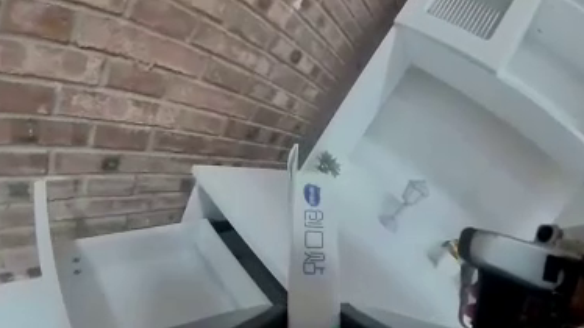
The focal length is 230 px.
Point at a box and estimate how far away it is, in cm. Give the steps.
Position in the image: (311, 261)
Opposite edges: (288, 276), (338, 276)
Apparent size = 338 - 288 = 50 px
Physical size ≈ 2.2 cm
Distance = focal length × physical size / apparent size = 230 × 2.2 / 50 = 10.1 cm
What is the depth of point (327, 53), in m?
0.643
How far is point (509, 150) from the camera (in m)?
0.619
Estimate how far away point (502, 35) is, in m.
0.396
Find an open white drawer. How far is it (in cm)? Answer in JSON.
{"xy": [139, 270], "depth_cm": 37.9}
